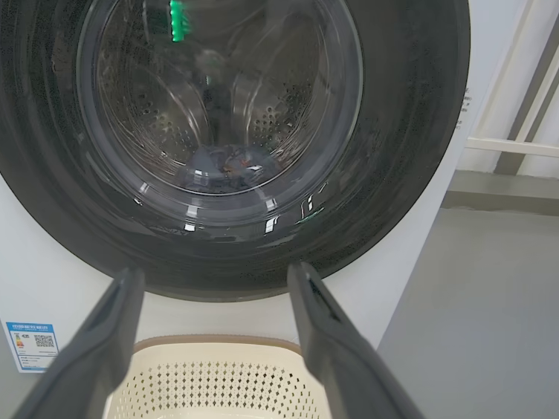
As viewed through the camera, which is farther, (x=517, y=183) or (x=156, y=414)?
(x=517, y=183)

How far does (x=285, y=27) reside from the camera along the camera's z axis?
367 mm

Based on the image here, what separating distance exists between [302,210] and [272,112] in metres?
0.12

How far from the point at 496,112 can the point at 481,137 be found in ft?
0.33

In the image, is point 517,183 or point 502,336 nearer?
point 502,336

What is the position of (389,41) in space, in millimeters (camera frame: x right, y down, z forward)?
(98, -153, 346)

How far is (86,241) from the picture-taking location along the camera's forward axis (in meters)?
0.38

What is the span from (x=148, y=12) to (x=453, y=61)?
11.31 inches

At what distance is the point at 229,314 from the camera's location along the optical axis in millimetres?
521

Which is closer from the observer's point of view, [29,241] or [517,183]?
[29,241]

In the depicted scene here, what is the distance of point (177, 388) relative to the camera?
52.1 centimetres

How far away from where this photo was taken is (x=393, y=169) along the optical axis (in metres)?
0.40

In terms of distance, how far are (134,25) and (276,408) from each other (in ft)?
1.79

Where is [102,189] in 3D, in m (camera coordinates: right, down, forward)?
(-0.195, -0.021, 0.379)

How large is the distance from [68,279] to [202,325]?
0.20 meters

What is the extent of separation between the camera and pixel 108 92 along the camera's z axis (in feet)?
1.18

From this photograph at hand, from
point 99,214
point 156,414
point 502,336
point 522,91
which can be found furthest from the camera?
point 522,91

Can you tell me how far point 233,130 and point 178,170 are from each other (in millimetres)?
81

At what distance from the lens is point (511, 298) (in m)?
0.94

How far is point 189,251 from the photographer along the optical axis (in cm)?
41.7

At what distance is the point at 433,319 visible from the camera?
2.684ft

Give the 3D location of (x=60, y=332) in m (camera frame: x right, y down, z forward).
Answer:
(-0.316, 0.180, 0.484)

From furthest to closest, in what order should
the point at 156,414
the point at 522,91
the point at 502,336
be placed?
the point at 522,91 > the point at 502,336 > the point at 156,414
